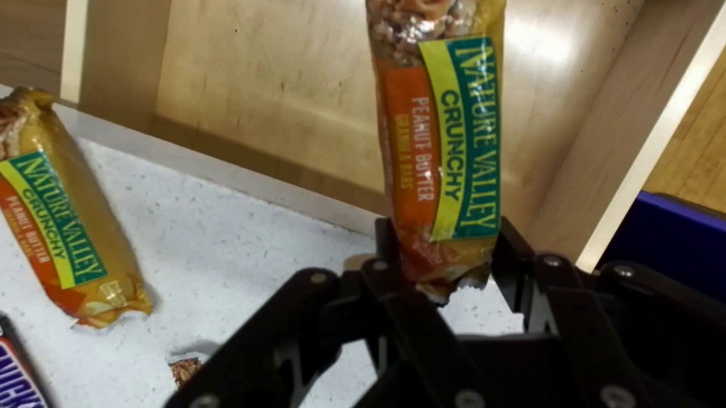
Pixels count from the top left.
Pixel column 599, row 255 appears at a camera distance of 26 centimeters.
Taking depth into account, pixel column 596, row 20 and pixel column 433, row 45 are 25 centimeters apart.
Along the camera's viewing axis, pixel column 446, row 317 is 22 centimeters out.
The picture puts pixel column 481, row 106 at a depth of 13 centimeters.
